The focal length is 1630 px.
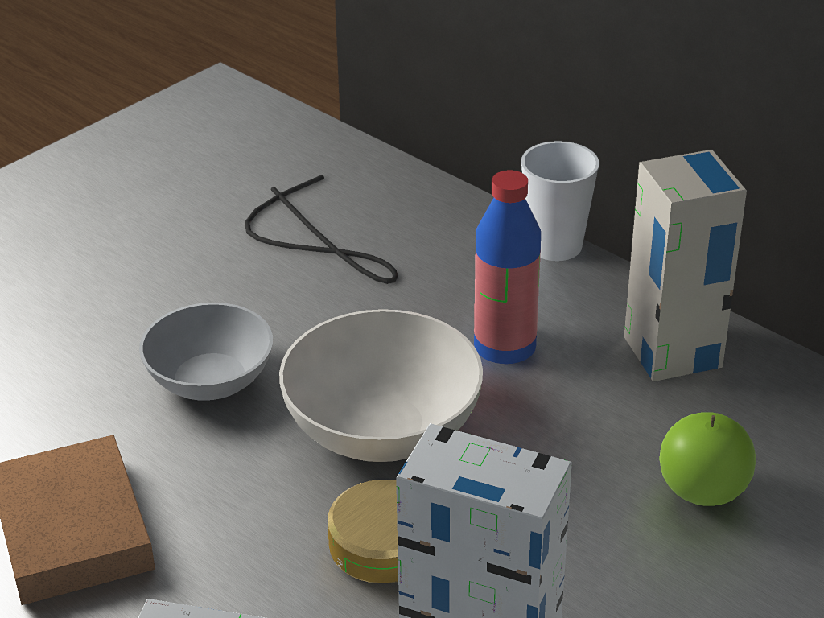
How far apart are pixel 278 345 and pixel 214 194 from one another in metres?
0.261

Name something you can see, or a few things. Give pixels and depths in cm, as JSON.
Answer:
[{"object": "box", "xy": [72, 520], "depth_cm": 125.1}]

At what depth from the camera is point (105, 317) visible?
1.501 m

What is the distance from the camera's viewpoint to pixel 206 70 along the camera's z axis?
1.868m

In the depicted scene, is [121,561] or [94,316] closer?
[121,561]

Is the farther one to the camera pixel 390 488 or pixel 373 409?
pixel 373 409

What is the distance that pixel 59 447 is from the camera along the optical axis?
4.319ft

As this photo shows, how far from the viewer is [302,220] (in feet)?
5.304

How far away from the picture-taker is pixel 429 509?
1.091 m

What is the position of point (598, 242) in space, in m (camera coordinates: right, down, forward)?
(0.214, -0.076, 1.876)

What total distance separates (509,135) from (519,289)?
53.7 centimetres

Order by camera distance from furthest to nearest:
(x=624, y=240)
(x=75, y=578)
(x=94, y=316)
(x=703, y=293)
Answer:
1. (x=624, y=240)
2. (x=94, y=316)
3. (x=703, y=293)
4. (x=75, y=578)

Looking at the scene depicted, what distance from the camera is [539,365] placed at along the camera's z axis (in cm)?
143.9

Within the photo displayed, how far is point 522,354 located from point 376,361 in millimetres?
131

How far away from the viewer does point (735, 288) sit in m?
1.759

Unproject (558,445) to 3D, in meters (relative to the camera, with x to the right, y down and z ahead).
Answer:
(0.122, 0.113, 1.356)

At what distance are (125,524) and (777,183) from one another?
0.773m

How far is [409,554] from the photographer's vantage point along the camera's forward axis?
1.125 metres
